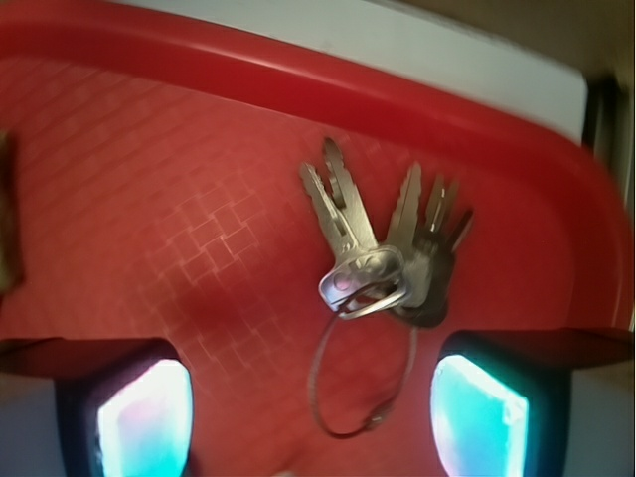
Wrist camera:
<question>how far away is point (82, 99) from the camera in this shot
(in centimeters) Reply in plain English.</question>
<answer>The z-distance from the camera to point (82, 99) is 11.9 centimeters.</answer>
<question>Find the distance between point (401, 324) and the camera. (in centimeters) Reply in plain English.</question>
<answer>Point (401, 324) has a depth from the camera of 12.5 centimeters.</answer>
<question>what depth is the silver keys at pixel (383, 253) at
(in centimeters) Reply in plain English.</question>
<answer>Seen from the camera, the silver keys at pixel (383, 253) lies at a depth of 11.7 centimeters.</answer>
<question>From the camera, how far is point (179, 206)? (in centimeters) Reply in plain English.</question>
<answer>From the viewpoint of this photo, point (179, 206) is 12.0 centimeters away.</answer>
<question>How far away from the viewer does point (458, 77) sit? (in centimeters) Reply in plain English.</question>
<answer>In camera coordinates, point (458, 77) has a depth of 13.5 centimeters.</answer>
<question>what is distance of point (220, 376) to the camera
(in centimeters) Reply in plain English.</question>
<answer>The estimated depth of point (220, 376) from the camera is 11.9 centimeters.</answer>
